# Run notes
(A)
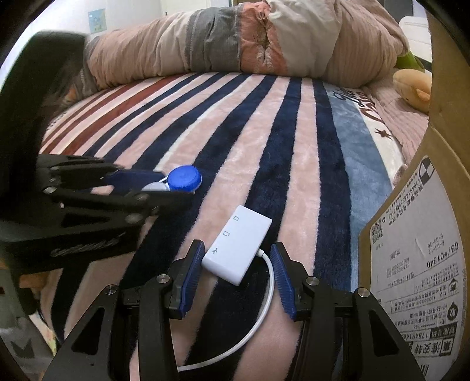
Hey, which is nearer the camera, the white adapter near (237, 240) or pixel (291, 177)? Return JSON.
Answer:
{"value": "white adapter near (237, 240)"}
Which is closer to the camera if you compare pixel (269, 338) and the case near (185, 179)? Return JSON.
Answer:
{"value": "pixel (269, 338)"}
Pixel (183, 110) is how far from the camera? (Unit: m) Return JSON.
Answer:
{"value_m": 0.266}
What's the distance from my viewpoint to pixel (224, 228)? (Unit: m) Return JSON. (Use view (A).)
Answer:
{"value_m": 0.118}
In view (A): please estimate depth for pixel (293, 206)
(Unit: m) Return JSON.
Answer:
{"value_m": 0.146}
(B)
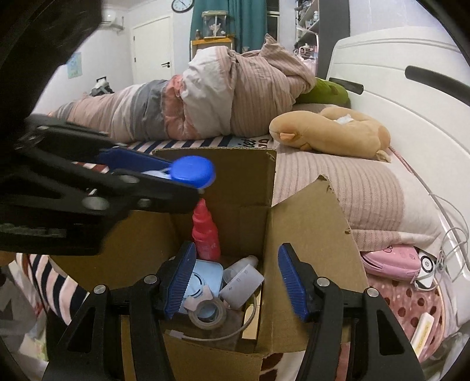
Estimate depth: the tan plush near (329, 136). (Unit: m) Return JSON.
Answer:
{"value_m": 0.344}
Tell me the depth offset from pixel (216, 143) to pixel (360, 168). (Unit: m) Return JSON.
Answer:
{"value_m": -0.347}
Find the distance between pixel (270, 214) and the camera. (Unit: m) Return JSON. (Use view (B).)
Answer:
{"value_m": 0.191}
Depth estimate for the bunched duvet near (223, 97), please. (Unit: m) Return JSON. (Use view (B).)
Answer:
{"value_m": 0.486}
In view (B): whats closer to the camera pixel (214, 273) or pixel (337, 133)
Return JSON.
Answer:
{"value": "pixel (214, 273)"}
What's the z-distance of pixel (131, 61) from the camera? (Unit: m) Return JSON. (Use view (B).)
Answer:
{"value_m": 2.256}
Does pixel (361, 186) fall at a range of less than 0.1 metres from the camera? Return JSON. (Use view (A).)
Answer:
{"value": false}
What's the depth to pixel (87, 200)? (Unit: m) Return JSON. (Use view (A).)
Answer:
{"value_m": 0.072}
